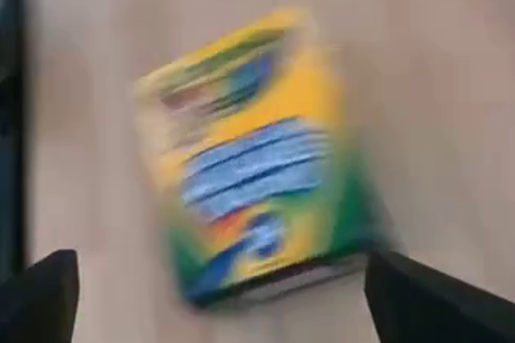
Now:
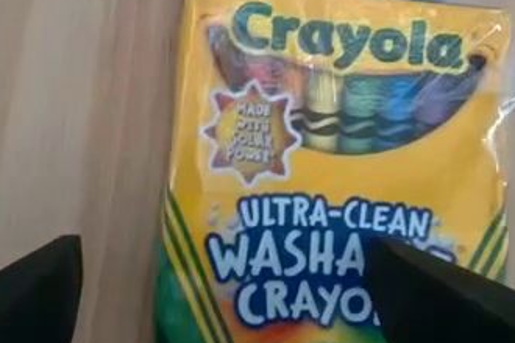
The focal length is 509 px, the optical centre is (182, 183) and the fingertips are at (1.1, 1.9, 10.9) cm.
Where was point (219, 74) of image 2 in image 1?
[167, 107]
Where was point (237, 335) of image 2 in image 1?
[204, 231]
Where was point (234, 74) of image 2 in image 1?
[175, 103]
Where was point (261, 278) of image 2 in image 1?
[210, 195]
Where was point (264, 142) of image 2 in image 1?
[197, 126]
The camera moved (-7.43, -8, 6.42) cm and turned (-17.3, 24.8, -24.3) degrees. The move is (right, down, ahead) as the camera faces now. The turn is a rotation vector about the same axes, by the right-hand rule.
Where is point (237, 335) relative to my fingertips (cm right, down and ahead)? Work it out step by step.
Match in image 1: (204, 231)
Lens distortion: small
Without the rotation = (204, 231) rotated by (17.3, -24.8, 24.3) degrees = (-13, 30)
Parallax in y = 30 - 335 = -305 px
Pixels from centre = 30 - 183 = -153 px
Depth = (focal length × move down - pixels from centre × move ahead) / parallax = (509 × (-8) - (-153) × 6.42) / (-305) = (-4072 - (-982.26)) / (-305) = -3089.74 / (-305) = 10.1 cm
Right of the camera = (x - centre x) × depth / focal length = (237 - 182) × 10.1 / 509 = 1.1 cm
Down from the camera = (y - centre y) × depth / focal length = (335 - 183) × 10.1 / 509 = 3.0 cm
From the fingertips = (right, down, depth) - fingertips = (1.1, 3.0, 10.1) - (1.1, 1.9, 10.9) = (0.0, 1.1, -0.8) cm
Between the fingers? yes
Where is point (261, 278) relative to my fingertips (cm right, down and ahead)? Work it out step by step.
Match in image 1: (210, 195)
Lens distortion: small
Without the rotation = (210, 195) rotated by (17.3, -24.8, 24.3) degrees = (9, -4)
Parallax in y = -4 - 278 = -282 px
Pixels from centre = -4 - 183 = -187 px
Depth = (focal length × move down - pixels from centre × move ahead) / parallax = (509 × (-8) - (-187) × 6.42) / (-282) = (-4072 - (-1200.54)) / (-282) = -2871.46 / (-282) = 10.2 cm
Right of the camera = (x - centre x) × depth / focal length = (261 - 182) × 10.2 / 509 = 1.6 cm
Down from the camera = (y - centre y) × depth / focal length = (278 - 183) × 10.2 / 509 = 1.9 cm
From the fingertips = (right, down, depth) - fingertips = (1.6, 1.9, 10.2) - (1.1, 1.9, 10.9) = (0.5, 0.0, -0.7) cm
Between the fingers? yes
